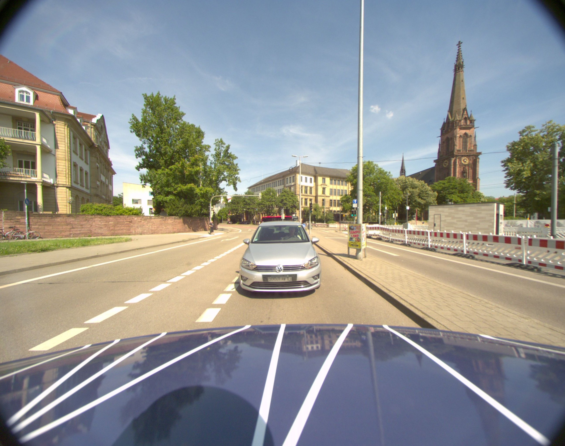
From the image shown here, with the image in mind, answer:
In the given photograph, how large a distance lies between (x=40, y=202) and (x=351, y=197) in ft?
210

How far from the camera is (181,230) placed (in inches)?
1095

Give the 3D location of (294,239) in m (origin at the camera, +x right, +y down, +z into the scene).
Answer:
(0.32, 0.45, 6.13)

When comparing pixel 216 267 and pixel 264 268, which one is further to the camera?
pixel 216 267

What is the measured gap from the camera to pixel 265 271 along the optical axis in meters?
3.74

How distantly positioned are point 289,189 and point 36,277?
62870 mm

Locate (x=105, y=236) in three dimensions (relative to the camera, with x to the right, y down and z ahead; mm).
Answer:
(-18079, 1154, 20115)

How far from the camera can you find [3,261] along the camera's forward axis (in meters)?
8.24

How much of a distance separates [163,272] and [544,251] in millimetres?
12506

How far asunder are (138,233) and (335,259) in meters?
23.7

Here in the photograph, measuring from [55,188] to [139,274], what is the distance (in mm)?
31750

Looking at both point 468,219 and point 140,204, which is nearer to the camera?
point 468,219

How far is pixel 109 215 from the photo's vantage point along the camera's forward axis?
20.3 meters

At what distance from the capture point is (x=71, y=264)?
840cm

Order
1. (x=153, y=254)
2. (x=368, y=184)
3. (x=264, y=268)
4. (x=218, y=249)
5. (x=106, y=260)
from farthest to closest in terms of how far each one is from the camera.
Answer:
(x=368, y=184) > (x=218, y=249) > (x=153, y=254) > (x=106, y=260) > (x=264, y=268)

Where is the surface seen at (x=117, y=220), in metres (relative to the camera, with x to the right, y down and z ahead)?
(-17.45, -0.46, 20.88)

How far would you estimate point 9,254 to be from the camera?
8802mm

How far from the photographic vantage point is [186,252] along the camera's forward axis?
11.6 meters

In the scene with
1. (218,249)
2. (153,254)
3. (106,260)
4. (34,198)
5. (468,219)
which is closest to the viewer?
(106,260)

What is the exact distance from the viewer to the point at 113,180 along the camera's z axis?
186 feet

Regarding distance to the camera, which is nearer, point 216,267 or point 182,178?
point 216,267

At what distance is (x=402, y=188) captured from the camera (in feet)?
220

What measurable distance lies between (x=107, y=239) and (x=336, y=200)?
241ft
